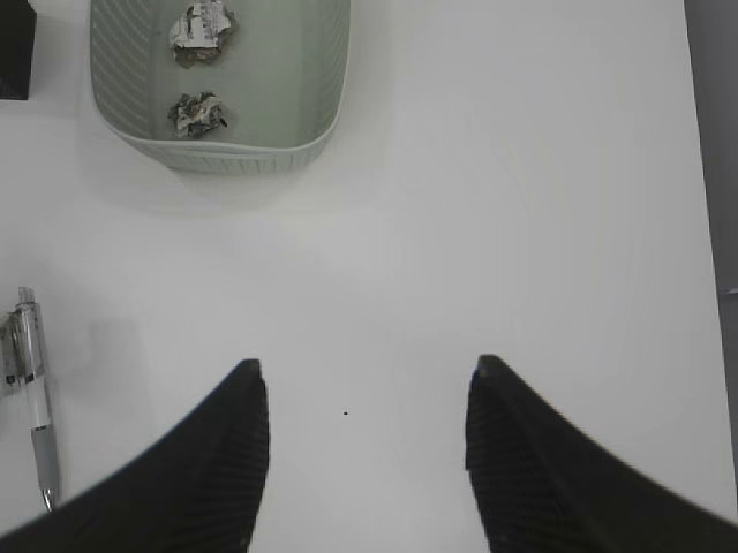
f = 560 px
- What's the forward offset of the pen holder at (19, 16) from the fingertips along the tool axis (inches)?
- 13.6 inches
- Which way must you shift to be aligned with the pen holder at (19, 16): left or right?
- left
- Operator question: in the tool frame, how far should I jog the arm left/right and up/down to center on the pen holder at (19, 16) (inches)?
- 9.5 inches to the left, then 2.4 inches up
